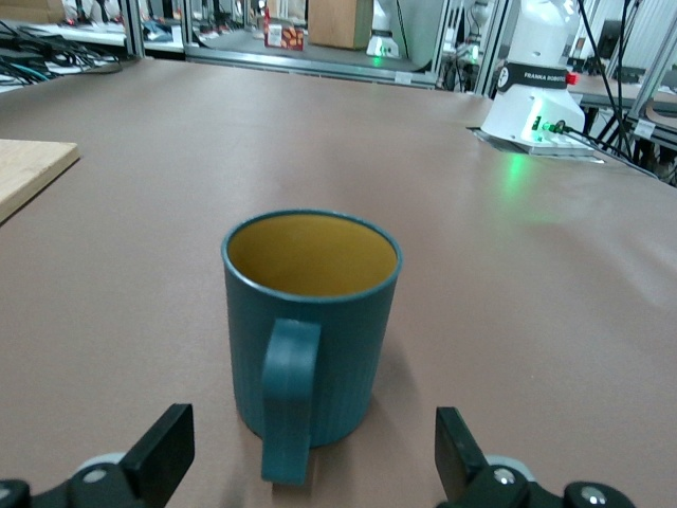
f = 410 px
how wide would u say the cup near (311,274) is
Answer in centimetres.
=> 7.1 centimetres.
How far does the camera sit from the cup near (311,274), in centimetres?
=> 23.5 centimetres.
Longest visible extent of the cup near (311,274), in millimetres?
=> 120 millimetres.
